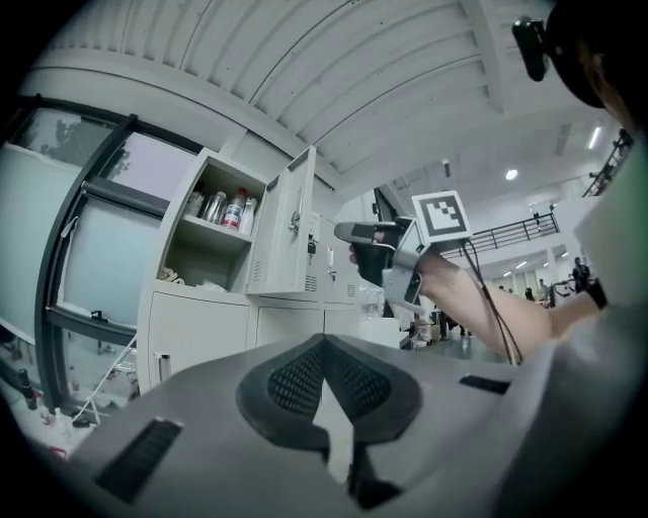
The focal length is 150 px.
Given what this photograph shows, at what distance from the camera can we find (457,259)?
4658 mm

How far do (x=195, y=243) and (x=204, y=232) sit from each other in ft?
0.563

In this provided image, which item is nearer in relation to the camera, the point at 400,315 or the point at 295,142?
the point at 295,142

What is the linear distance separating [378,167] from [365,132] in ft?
1.221

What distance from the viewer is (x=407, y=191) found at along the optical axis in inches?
177.93

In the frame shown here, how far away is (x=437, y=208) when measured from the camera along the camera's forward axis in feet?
0.531

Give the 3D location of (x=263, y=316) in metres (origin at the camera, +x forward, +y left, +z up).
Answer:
(0.449, 0.186, -0.178)

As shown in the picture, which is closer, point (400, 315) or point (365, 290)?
point (365, 290)

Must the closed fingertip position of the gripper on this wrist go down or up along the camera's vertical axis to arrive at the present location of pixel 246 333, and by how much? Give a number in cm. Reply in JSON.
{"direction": "down", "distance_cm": 16.3}

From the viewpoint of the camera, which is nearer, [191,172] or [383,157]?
[191,172]

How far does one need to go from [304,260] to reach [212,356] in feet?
1.188

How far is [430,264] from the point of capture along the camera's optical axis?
18.5cm

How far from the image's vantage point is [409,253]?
170 millimetres

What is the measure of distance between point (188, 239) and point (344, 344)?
0.711 meters

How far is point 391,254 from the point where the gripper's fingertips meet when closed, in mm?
158

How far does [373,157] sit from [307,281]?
1585 mm

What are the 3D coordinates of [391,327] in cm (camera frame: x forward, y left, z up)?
(105.4, -51.8, -51.3)

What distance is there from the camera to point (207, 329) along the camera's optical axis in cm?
32.5

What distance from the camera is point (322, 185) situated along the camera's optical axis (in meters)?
1.613

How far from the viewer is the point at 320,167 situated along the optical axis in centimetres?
145.5

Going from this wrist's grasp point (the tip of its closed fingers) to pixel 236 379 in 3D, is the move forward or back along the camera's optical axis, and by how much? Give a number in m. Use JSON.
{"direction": "back", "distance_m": 0.063}

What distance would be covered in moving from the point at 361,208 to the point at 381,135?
111.8 cm

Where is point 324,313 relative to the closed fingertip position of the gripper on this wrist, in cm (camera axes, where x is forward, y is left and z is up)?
(53.2, 0.1, -17.8)

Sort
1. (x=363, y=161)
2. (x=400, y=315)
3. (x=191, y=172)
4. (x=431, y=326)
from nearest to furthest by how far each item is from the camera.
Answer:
(x=191, y=172) < (x=363, y=161) < (x=400, y=315) < (x=431, y=326)

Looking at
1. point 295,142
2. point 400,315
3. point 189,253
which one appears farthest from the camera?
point 400,315

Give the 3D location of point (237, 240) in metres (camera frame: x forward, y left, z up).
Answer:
(0.520, 0.314, 0.072)

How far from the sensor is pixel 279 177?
488 millimetres
